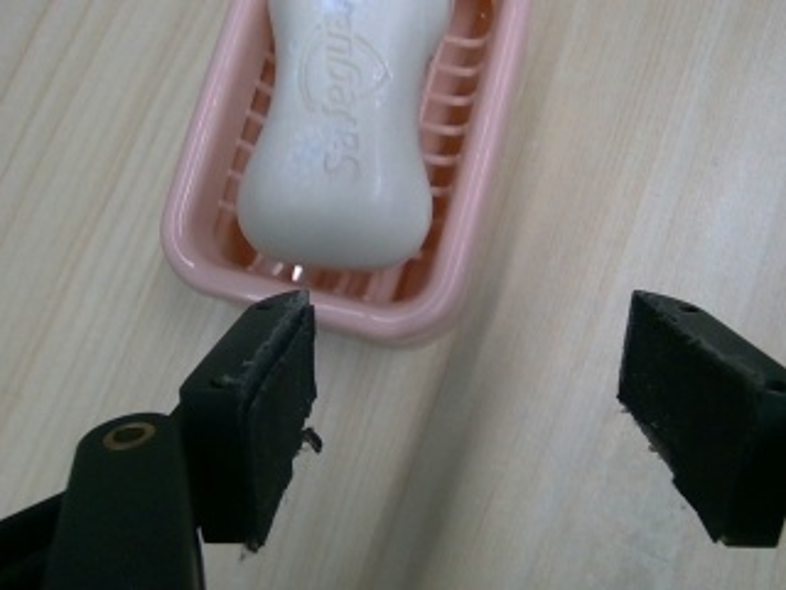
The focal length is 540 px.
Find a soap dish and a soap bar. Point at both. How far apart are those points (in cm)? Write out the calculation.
Soap dish: pixel (391, 303), depth ≈ 14.1 cm
Soap bar: pixel (332, 190), depth ≈ 12.7 cm
Gap across the image ≈ 3.0 cm
Depth gap = 14.1 − 12.7 = 1.4 cm
Straight-line distance = √(gap across the image² + depth gap²) = √(3.0² + 1.4²) = 3.3 cm
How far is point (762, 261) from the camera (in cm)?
16.6
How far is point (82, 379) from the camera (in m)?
0.174
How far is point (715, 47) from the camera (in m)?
0.176
